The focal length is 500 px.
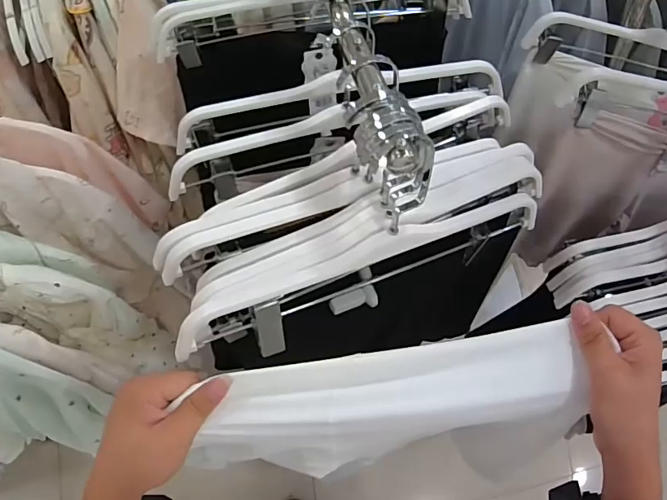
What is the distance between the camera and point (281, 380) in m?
0.357

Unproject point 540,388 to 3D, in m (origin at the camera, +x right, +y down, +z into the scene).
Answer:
(0.163, 0.101, 0.354)

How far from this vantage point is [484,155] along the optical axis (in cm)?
45.3

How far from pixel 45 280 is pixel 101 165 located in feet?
0.628

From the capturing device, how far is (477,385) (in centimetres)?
36.6

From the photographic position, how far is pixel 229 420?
0.359 meters

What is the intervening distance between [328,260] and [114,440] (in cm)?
21.2

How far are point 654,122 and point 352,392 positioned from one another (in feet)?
1.824

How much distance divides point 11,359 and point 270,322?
284 millimetres

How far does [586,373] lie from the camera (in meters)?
0.341

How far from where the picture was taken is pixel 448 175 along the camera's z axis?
433 millimetres

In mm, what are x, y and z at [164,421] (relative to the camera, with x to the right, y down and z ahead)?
(-123, 128, 342)

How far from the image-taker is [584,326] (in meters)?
0.344

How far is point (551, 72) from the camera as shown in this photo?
546 millimetres

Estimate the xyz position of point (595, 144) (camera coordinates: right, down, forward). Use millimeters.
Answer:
(306, -123, 514)

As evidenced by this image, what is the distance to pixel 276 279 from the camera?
381mm
